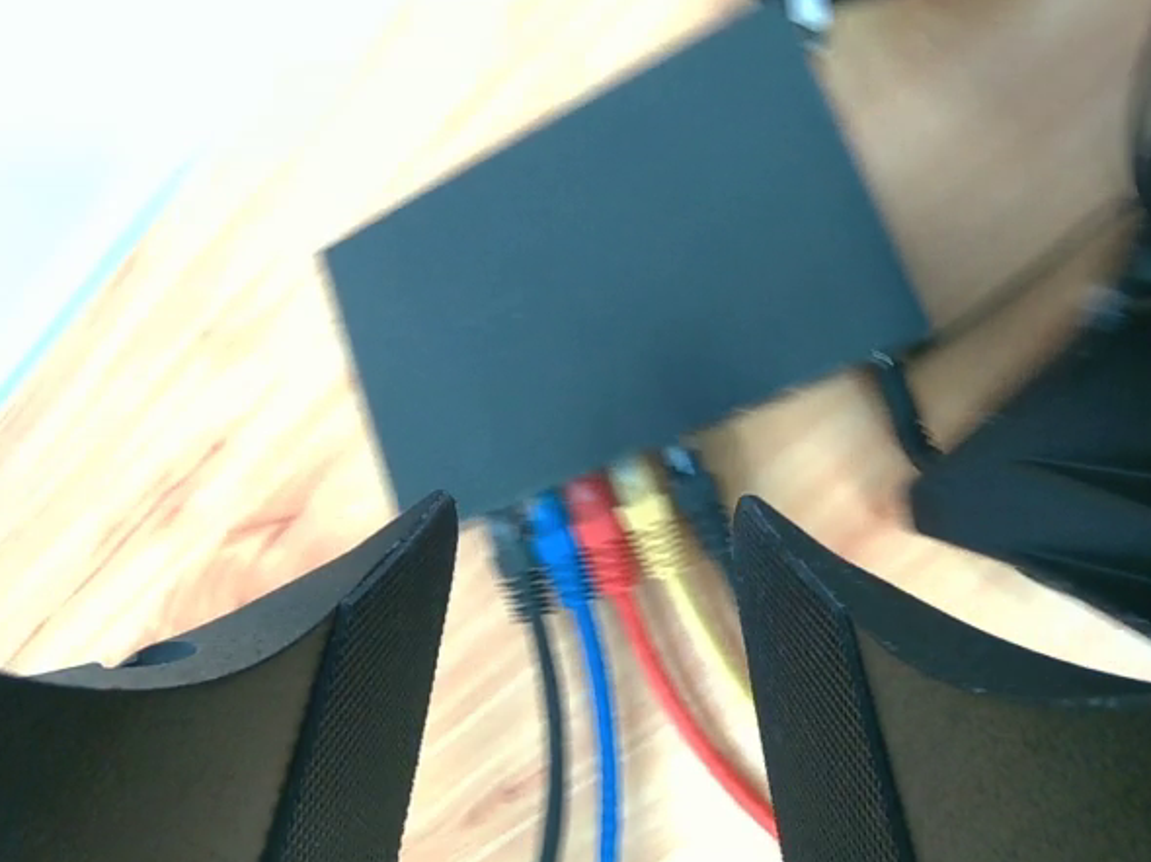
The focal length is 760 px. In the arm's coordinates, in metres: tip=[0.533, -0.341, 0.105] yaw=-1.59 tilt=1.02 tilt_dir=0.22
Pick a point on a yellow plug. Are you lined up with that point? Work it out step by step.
Yellow plug: pixel (648, 517)
Where the gripper would land if lowered vertically: (678, 518)
Offset right in the picture ≈ -0.008 m
Offset up in the picture ≈ 0.000 m
Picture right, in the arm's axes = (cos(yaw), sin(yaw)) = (cos(-1.59), sin(-1.59)) = (-0.019, -1.000)
Picture up, in the arm's axes = (-sin(yaw), cos(yaw)) = (1.000, -0.019)
Move = offset right * picture right + offset up * picture up = -0.008 * (-0.019, -1.000) + 0.000 * (1.000, -0.019) = (0.000, 0.008) m
Target = tip + move = (0.533, -0.341) + (0.000, 0.008) = (0.533, -0.333) m
Length of the move = sqrt(0.000^2 + 0.008^2) = 0.008 m
Lined up (within 0.02 m)? 0.008 < 0.02, so yes
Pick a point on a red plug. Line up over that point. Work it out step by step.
Red plug: pixel (599, 537)
Where the gripper would land if lowered vertically: (678, 518)
Offset right in the picture ≈ -0.023 m
Offset up in the picture ≈ -0.005 m
Picture right, in the arm's axes = (cos(yaw), sin(yaw)) = (cos(-1.59), sin(-1.59)) = (-0.019, -1.000)
Picture up, in the arm's axes = (-sin(yaw), cos(yaw)) = (1.000, -0.019)
Move = offset right * picture right + offset up * picture up = -0.023 * (-0.019, -1.000) + (-0.005) * (1.000, -0.019) = (-0.005, 0.023) m
Target = tip + move = (0.533, -0.341) + (-0.005, 0.023) = (0.528, -0.318) m
Length of the move = sqrt((-0.005)^2 + 0.023^2) = 0.024 m
Already lined up (within 0.02 m)? 0.024 >= 0.02, so no
